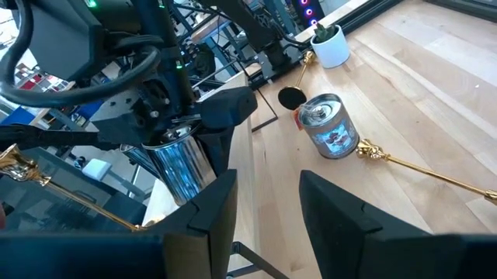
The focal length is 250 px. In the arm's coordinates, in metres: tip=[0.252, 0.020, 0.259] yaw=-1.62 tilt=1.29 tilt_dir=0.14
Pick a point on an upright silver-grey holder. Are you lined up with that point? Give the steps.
Upright silver-grey holder: pixel (177, 167)
Going straight down, the gripper lands: below the image
Error right in the image ≈ -0.133 m
Error up in the image ≈ 0.113 m
Image right, in the arm's axes = (cos(yaw), sin(yaw)) = (cos(-1.62), sin(-1.62)) = (-0.049, -0.999)
Image up, in the arm's axes = (-sin(yaw), cos(yaw)) = (0.999, -0.049)
Move = error right · image right + error up · image up = -0.133 · (-0.049, -0.999) + 0.113 · (0.999, -0.049) = (0.119, 0.127) m
Target = tip + move = (0.252, 0.020) + (0.119, 0.127) = (0.371, 0.147) m
Length of the move = √(0.119² + 0.127²) = 0.174 m
Lined up (within 0.02 m)? 0.174 ≥ 0.02, so no
